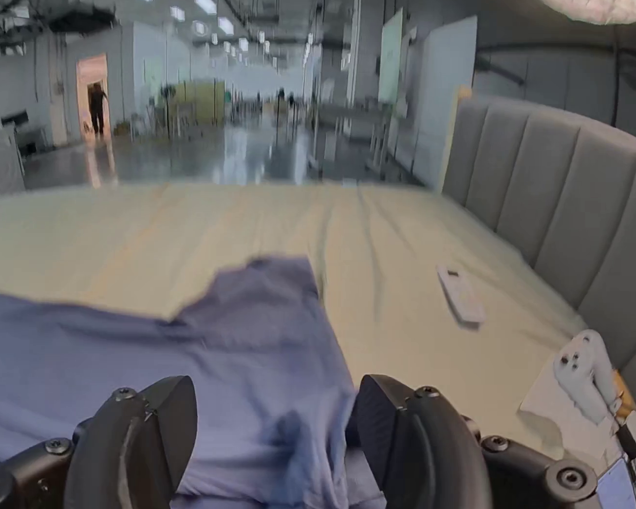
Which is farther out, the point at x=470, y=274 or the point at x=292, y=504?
The point at x=470, y=274.
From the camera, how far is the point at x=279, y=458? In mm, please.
199 mm.
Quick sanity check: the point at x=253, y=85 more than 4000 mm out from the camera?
Yes.
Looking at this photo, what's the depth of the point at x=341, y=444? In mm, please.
204 mm.
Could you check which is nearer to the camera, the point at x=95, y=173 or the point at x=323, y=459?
The point at x=323, y=459.
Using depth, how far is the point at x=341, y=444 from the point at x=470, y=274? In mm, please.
420 mm.
